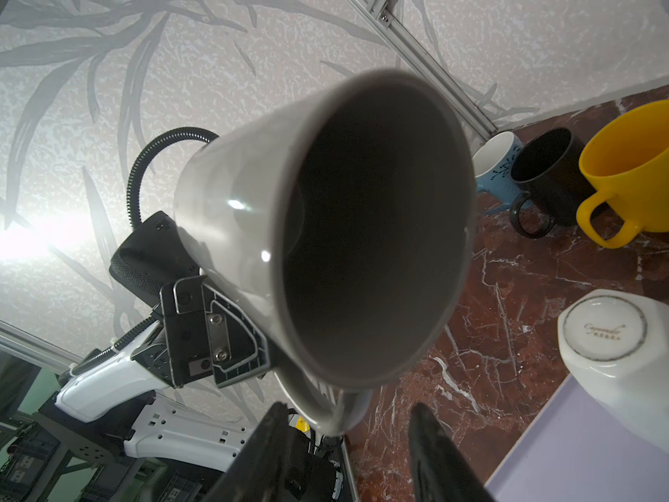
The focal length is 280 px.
The lateral move that lines the hand up with the upturned white mug at (x=631, y=382) is 7.1 inches right.
